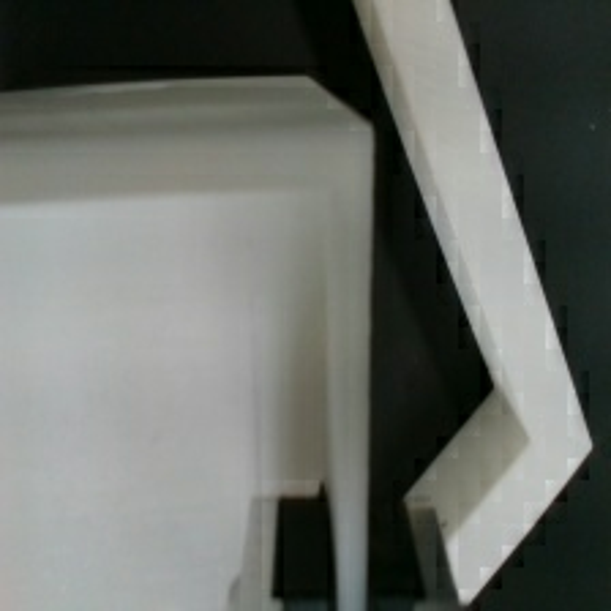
**Which one is deeper in the image, pixel (x=533, y=440) or pixel (x=435, y=462)?**
pixel (x=435, y=462)

**Which one is deeper in the image, pixel (x=257, y=75) or pixel (x=565, y=304)?**
pixel (x=565, y=304)

**I'm checking: pixel (x=525, y=511) further than 13 cm from the camera?**
Yes.

**Guess how far pixel (x=560, y=107) is from the lens. Report lengths in cm. A rough figure will do. Digits only.**
18

